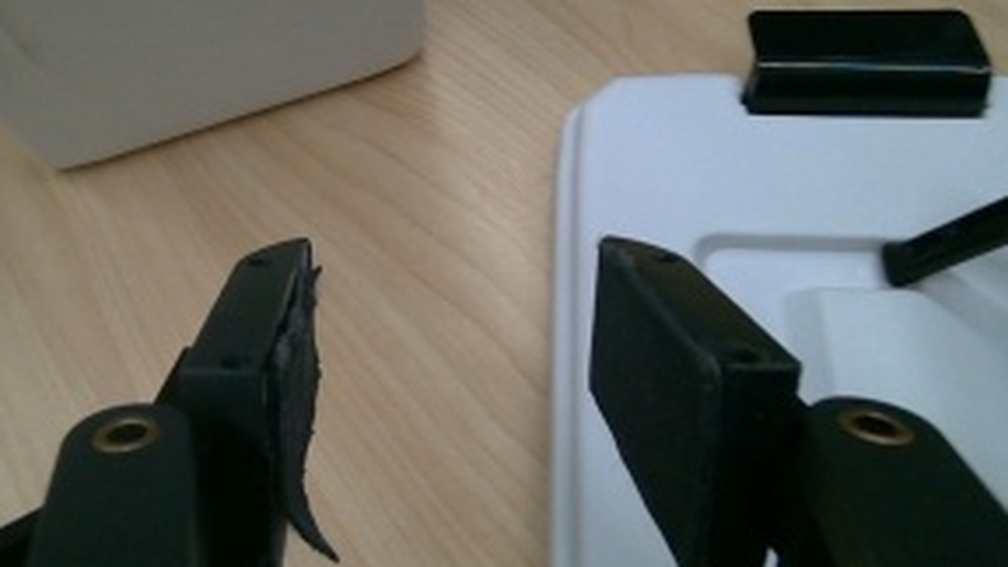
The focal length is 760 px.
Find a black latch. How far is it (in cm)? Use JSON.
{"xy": [866, 57], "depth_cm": 22.8}
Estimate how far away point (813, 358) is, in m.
0.20
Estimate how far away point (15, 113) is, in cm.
25.3
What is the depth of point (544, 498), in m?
0.21
